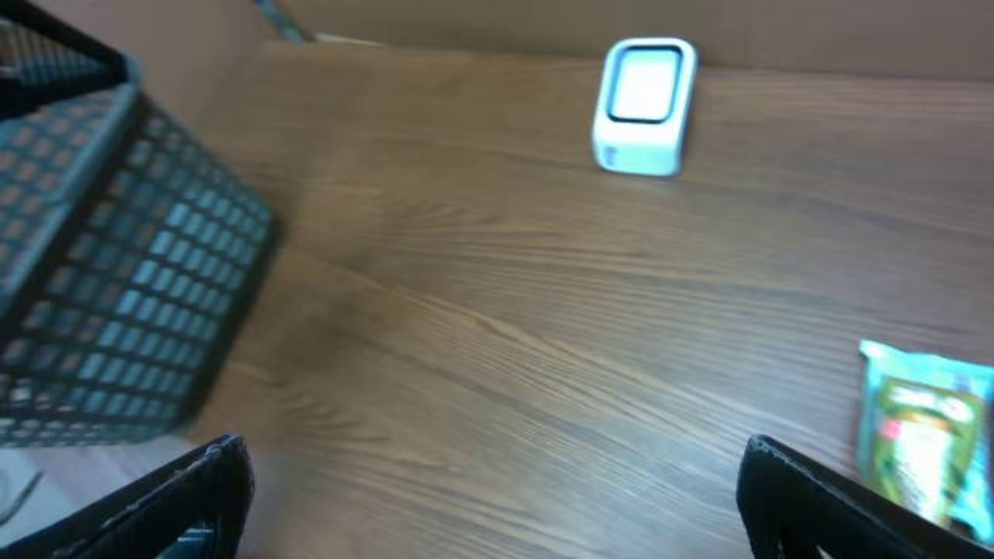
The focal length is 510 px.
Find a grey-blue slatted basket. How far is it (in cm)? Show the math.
Position in the image: (135, 230)
Endpoints: (137, 76), (137, 440)
Apparent size = 440 − 76 = 364 px
Physical size ≈ 40.3 cm
Depth = focal length × physical size / apparent size = 510 × 40.3 / 364 = 56.5 cm
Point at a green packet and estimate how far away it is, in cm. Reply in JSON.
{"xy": [926, 390], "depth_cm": 35.1}
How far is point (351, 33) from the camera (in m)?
0.895
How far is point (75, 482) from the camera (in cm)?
69.0
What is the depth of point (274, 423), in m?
0.612
